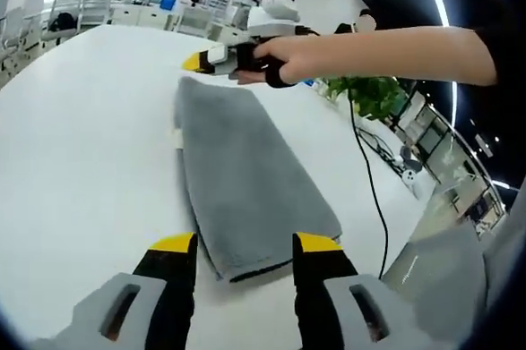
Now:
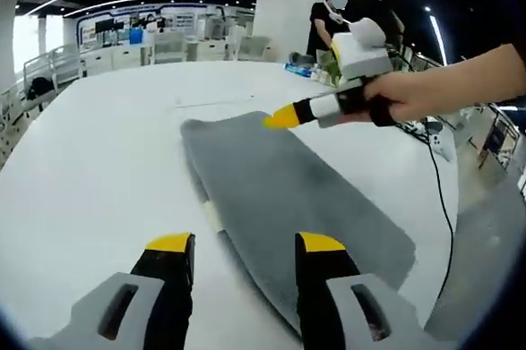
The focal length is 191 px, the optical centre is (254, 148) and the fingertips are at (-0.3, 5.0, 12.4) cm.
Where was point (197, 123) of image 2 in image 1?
[192, 81]
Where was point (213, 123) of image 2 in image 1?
[206, 85]
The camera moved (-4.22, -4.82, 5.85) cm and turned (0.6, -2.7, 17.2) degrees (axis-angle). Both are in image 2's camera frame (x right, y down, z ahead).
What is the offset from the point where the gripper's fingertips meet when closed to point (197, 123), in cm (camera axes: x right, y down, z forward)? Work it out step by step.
Same point in image 1: (192, 81)
Lens distortion: too large to triangulate
Estimated depth ≈ 34.0 cm
Right of the camera ≈ -10.5 cm
Down from the camera ≈ -4.8 cm
From the fingertips = (right, down, depth) - fingertips = (-10.5, -4.8, 34.0) - (-0.3, 5.0, 12.4) = (-10.2, -9.8, 21.6) cm
If I closed now, would that point be between the fingertips? no
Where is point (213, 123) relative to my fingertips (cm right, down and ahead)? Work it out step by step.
Same point in image 1: (206, 85)
Lens distortion: too large to triangulate
Estimated depth ≈ 35.0 cm
Right of the camera ≈ -7.6 cm
Down from the camera ≈ -4.9 cm
From the fingertips = (right, down, depth) - fingertips = (-7.6, -4.9, 35.0) - (-0.3, 5.0, 12.4) = (-7.3, -9.9, 22.6) cm
If I closed now, would that point be between the fingertips? no
